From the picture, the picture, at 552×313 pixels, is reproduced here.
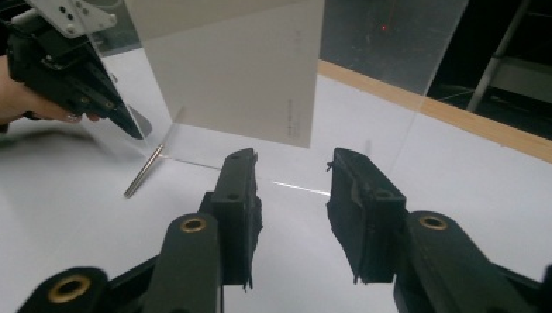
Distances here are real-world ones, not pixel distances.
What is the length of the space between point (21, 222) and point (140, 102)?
0.148 m

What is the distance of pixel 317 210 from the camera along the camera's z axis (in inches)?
11.27

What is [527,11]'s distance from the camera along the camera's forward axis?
1.265 metres

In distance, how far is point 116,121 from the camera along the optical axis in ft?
1.009

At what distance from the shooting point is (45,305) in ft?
0.154

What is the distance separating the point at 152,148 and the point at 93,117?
0.069 m

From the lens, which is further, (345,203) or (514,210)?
(514,210)

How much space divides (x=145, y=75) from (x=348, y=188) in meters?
0.227

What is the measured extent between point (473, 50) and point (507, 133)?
132.5 cm

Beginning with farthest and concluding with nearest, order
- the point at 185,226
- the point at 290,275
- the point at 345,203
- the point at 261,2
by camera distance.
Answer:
1. the point at 290,275
2. the point at 261,2
3. the point at 345,203
4. the point at 185,226

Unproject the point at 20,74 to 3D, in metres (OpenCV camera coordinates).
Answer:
(-0.225, -0.073, 0.261)

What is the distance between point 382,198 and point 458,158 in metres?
0.339

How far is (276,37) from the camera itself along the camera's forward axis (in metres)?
0.198

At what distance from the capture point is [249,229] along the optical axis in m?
0.077

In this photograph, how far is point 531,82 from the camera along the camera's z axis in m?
1.398

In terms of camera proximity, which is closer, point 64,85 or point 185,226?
point 185,226

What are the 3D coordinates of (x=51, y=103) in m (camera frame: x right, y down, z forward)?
(-0.218, -0.051, 0.288)

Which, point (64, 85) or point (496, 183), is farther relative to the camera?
point (496, 183)

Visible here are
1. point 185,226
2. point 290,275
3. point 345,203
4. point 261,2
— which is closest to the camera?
point 185,226

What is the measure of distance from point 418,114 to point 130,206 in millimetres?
384

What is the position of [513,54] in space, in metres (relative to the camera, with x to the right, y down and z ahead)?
(1.077, -0.464, 1.408)

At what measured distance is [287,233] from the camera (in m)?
0.266

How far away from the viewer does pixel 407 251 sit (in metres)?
0.069
